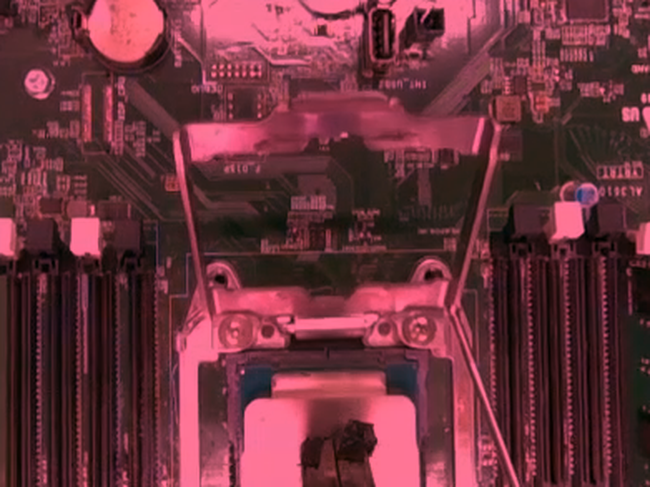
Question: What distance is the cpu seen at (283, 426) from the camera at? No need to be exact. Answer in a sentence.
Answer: In this image, the depth of the cpu seen at (283, 426) is roughly 17 cm.

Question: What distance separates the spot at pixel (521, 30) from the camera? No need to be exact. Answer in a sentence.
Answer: The camera sees the spot at pixel (521, 30) at a depth of 18 cm.

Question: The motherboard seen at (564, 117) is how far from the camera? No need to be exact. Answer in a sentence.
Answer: The range from the camera to the motherboard seen at (564, 117) is 18 cm.

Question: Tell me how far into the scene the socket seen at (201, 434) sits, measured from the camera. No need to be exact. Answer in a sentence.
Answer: The camera sees the socket seen at (201, 434) at a depth of 17 cm.

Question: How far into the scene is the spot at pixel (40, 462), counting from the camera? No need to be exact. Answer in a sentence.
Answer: The distance from the camera to the spot at pixel (40, 462) is 17 cm.

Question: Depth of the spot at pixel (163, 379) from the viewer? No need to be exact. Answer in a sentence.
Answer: The z-distance from the camera to the spot at pixel (163, 379) is 17 cm.

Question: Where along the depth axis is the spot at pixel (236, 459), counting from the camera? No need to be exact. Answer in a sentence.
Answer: Judging by eye, the spot at pixel (236, 459) is 17 cm from the camera.

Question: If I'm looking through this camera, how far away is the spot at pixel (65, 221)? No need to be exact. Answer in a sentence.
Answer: The spot at pixel (65, 221) appears at a camera distance of 17 cm.

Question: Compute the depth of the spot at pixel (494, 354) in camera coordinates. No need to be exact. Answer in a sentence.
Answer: The distance between the lens and the spot at pixel (494, 354) is 18 cm.

